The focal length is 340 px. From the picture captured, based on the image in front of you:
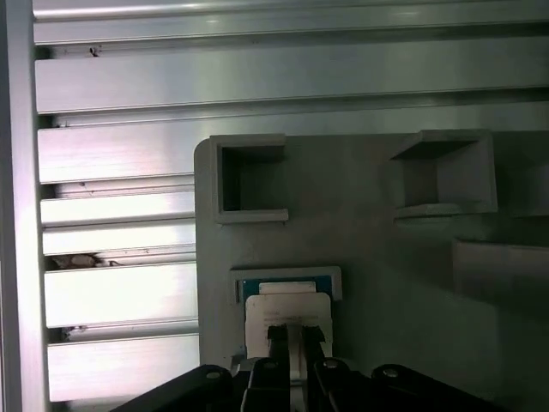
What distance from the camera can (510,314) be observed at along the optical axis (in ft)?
0.617

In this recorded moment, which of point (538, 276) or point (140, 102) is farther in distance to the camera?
point (140, 102)

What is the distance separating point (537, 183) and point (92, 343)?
0.252 m

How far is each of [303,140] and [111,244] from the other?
122 millimetres

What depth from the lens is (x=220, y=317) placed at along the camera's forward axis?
7.11 inches

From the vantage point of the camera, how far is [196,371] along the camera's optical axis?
4.22 inches

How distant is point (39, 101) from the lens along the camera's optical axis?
0.190m

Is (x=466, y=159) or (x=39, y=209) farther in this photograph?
(x=39, y=209)

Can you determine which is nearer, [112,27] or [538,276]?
[538,276]

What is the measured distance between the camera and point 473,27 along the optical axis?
0.201 meters

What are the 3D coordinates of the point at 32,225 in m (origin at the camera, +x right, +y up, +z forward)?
(-0.135, -0.008, 0.186)

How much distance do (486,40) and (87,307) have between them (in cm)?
27.8

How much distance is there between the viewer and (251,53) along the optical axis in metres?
0.195

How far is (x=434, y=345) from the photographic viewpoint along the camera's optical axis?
0.609 feet

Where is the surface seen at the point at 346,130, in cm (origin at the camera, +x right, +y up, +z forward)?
(4.1, 4.6, 19.5)

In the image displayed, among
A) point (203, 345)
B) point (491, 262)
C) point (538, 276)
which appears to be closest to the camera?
point (538, 276)

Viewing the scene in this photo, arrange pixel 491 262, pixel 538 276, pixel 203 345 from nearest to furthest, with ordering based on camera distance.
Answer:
1. pixel 538 276
2. pixel 491 262
3. pixel 203 345

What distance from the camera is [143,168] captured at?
0.624ft

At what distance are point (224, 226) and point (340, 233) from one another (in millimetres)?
64

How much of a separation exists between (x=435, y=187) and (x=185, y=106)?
148 mm

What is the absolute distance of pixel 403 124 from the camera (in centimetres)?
19.6

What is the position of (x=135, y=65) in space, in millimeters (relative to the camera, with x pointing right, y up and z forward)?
(-80, 83, 192)

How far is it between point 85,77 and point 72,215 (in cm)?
7.8
